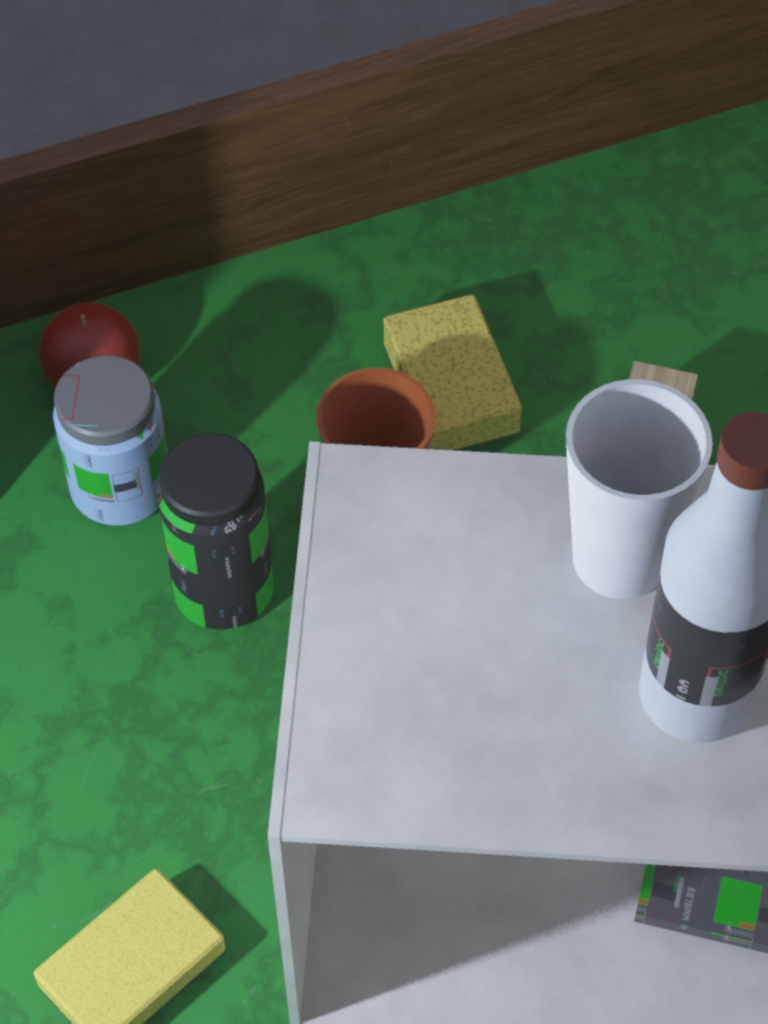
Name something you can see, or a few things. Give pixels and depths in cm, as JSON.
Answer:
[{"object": "bottle", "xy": [713, 597], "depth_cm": 104.0}]

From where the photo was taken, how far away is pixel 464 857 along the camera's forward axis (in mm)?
1418

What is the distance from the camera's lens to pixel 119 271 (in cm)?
164.4

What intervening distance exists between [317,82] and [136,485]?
0.308 m

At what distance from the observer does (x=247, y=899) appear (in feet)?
4.627

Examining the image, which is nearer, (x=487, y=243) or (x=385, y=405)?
(x=385, y=405)

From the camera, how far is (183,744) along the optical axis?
57.77 inches

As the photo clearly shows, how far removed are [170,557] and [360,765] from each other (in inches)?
13.64

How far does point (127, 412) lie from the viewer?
1.471 metres

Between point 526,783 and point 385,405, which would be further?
point 385,405

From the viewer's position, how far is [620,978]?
1375 mm

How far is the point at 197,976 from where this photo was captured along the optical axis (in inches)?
54.26

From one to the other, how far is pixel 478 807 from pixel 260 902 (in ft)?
1.021

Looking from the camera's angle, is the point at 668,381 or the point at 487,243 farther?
the point at 487,243

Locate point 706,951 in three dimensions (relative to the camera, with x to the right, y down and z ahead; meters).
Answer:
(0.196, 0.268, 1.384)

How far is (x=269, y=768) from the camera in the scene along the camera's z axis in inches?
57.40

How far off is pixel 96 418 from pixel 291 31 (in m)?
1.449

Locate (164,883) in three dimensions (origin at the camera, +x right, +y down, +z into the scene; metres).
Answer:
(-0.134, 0.227, 1.387)
